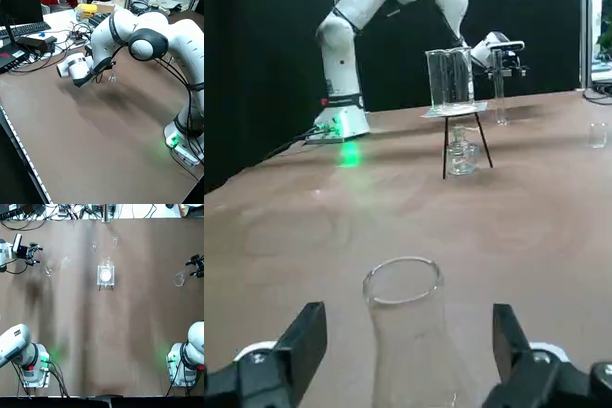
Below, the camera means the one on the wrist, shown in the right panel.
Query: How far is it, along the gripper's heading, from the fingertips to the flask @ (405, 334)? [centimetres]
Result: The fingertips would come level with the flask @ (405, 334) after a forward move of 2.6 cm.
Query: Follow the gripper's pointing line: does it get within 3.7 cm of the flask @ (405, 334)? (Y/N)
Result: Y
